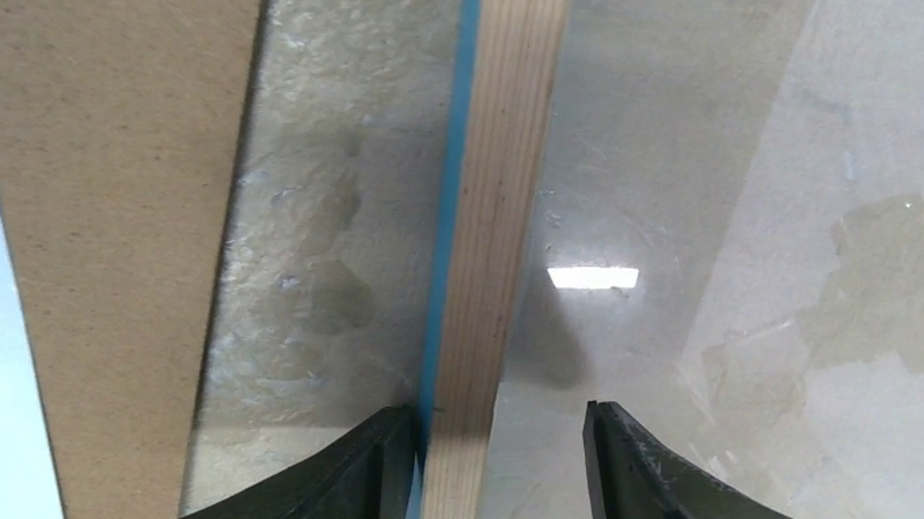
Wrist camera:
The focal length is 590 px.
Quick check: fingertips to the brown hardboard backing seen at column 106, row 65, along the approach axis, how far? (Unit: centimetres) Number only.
1.4

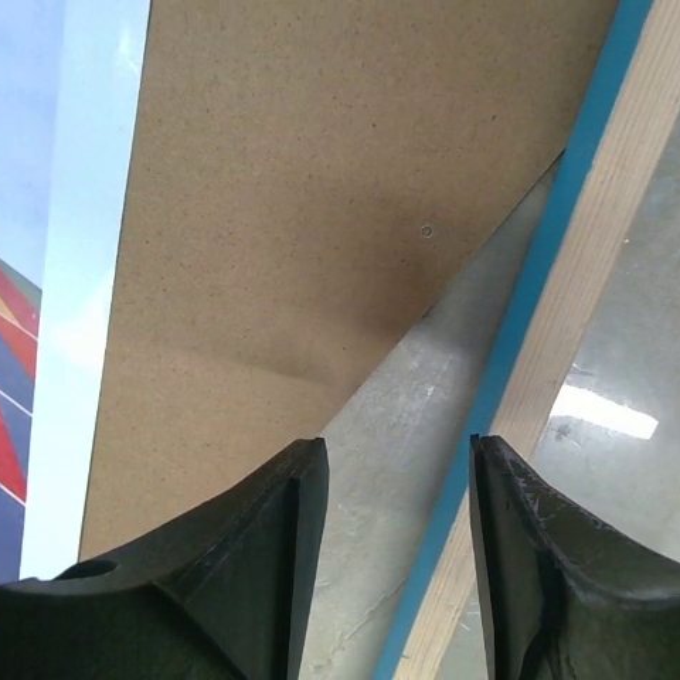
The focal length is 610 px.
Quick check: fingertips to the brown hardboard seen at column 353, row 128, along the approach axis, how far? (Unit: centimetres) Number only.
5.4

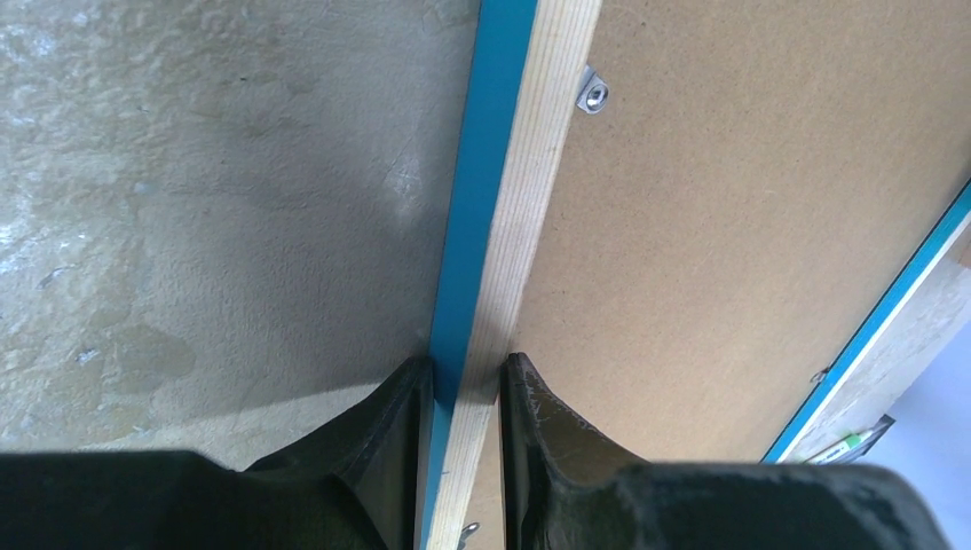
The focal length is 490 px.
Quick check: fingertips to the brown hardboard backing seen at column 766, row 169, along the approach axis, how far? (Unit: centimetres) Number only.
5.9

